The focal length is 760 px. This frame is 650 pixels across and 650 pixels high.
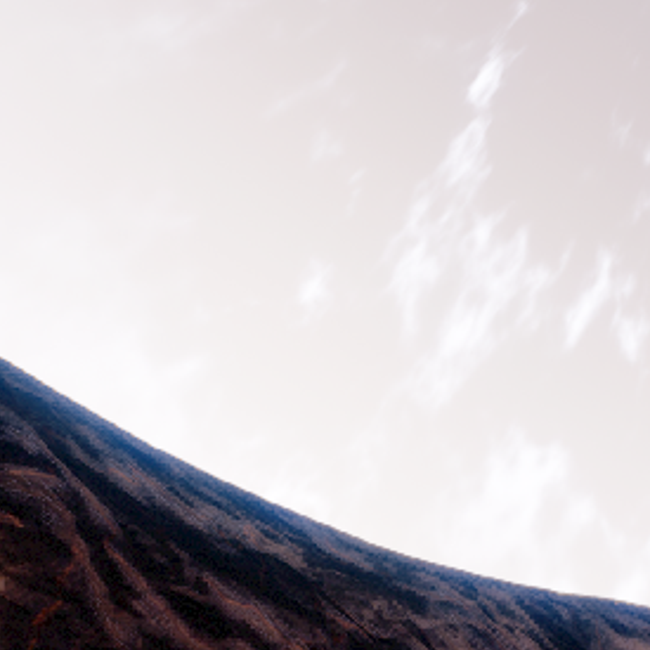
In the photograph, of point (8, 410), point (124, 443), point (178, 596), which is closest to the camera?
point (178, 596)

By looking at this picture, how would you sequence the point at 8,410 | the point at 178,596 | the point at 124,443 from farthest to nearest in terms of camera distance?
the point at 124,443, the point at 8,410, the point at 178,596

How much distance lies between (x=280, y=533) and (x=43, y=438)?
1.93 meters

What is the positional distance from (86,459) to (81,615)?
4.76 ft

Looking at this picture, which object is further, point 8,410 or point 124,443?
point 124,443

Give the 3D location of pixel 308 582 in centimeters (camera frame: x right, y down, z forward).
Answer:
(-9, 163, 456)

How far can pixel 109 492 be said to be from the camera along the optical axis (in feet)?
12.8

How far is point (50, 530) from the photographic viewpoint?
3.14m

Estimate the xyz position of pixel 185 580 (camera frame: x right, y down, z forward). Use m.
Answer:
(-0.65, 1.23, 3.53)

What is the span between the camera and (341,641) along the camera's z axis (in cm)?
400

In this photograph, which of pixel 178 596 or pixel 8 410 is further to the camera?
pixel 8 410

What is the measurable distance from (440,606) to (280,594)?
2207mm

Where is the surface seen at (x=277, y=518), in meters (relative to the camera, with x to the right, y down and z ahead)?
(-0.35, 1.52, 5.70)

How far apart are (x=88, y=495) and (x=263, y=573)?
3.72ft

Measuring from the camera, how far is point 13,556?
2837 millimetres

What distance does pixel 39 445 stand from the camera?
3.81m

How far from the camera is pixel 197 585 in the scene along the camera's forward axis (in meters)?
3.57

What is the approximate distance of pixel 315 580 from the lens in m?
4.68

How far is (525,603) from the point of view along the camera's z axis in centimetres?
681

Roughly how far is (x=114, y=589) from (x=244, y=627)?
71 centimetres

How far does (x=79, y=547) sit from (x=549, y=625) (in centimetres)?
505

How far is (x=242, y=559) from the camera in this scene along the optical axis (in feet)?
13.9
